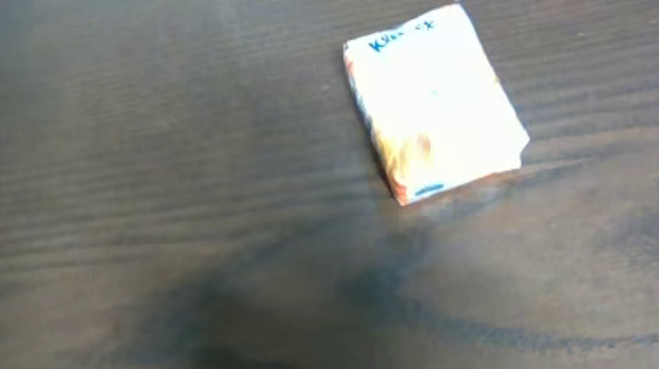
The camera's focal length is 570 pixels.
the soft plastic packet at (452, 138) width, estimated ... 2.1in.
